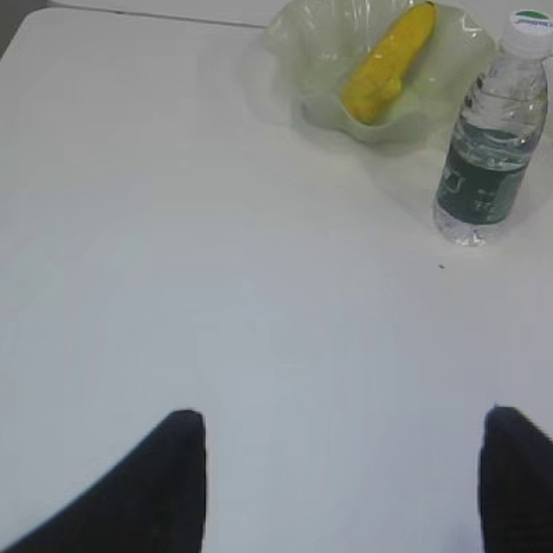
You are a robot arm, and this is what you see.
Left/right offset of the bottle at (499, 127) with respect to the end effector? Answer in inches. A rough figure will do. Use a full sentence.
Seen from the wrist camera, the bottle at (499, 127) is offset from the fingertips by 4 inches to the right.
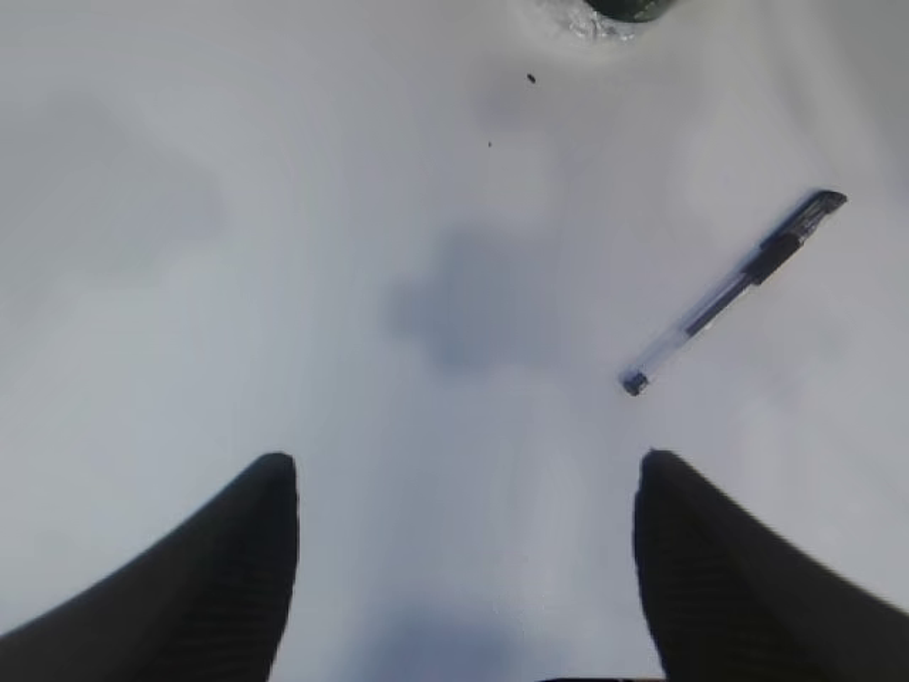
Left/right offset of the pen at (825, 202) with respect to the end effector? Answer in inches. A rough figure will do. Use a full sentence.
Seen from the wrist camera, the pen at (825, 202) is offset from the fingertips by 7 inches to the right.
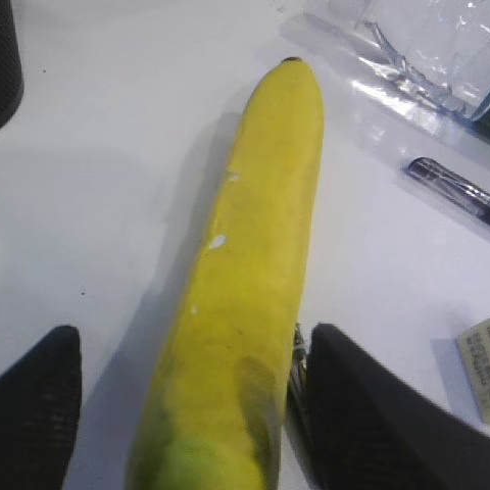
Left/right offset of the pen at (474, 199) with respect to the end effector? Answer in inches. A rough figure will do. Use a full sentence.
Seen from the wrist camera, the pen at (474, 199) is offset from the fingertips by 5 inches to the right.
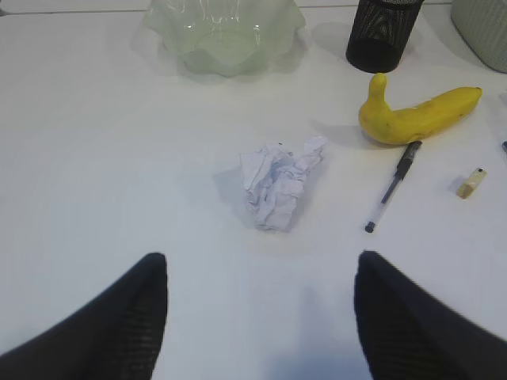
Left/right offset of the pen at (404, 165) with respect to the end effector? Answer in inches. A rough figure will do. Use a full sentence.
Seen from the wrist camera, the pen at (404, 165) is offset from the fingertips by 7 inches to the right.
